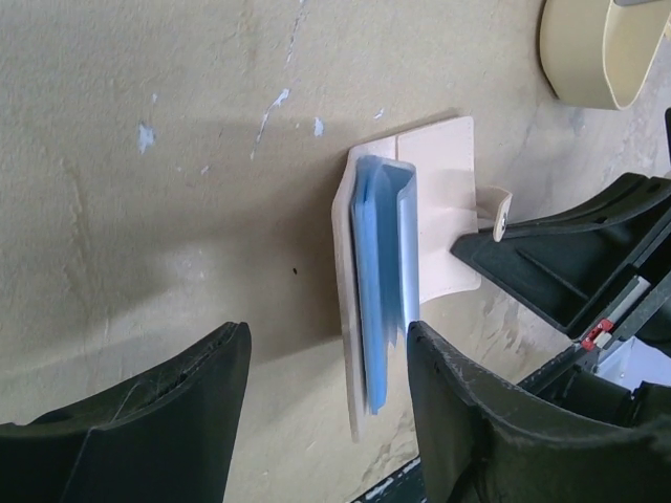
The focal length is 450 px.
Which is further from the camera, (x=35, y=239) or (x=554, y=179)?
(x=554, y=179)

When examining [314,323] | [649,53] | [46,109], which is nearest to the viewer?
[46,109]

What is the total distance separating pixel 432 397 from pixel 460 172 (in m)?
0.17

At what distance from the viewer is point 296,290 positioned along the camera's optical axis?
0.673 ft

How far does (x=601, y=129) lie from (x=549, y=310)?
234 millimetres

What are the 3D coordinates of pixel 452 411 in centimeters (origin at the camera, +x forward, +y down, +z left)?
(8.6, 3.1, -2.3)

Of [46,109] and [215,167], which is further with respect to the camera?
[215,167]

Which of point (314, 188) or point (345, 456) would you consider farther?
point (345, 456)

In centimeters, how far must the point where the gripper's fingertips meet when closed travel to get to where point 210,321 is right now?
5.6

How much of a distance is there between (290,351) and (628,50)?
32.6 cm

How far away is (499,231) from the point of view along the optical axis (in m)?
0.25

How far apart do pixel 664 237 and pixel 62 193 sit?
0.894 ft

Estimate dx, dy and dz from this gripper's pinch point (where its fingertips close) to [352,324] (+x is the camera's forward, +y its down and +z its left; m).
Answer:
(0.028, 0.002, -0.009)

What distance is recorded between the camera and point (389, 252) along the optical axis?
18.1 cm

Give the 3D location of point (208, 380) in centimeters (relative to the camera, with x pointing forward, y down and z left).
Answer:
(10.2, 2.9, 2.9)

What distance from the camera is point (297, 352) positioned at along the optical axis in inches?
8.53

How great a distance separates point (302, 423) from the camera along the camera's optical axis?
0.23 meters

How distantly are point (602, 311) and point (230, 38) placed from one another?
0.734ft

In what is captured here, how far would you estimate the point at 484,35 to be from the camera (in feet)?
0.81

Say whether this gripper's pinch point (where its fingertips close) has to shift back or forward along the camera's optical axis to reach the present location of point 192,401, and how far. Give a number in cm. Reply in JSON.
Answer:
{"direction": "back", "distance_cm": 5.5}

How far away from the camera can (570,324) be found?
248 mm

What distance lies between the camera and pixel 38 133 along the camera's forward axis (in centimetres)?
12.6

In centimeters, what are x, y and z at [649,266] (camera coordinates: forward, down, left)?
(23.9, 0.8, -17.2)

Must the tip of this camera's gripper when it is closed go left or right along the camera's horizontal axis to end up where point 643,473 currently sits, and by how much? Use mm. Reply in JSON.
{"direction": "right", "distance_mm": 28}

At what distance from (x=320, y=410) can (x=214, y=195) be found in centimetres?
13.4

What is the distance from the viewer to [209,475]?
0.344ft

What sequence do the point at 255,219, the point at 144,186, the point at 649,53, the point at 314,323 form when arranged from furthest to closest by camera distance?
the point at 649,53
the point at 314,323
the point at 255,219
the point at 144,186
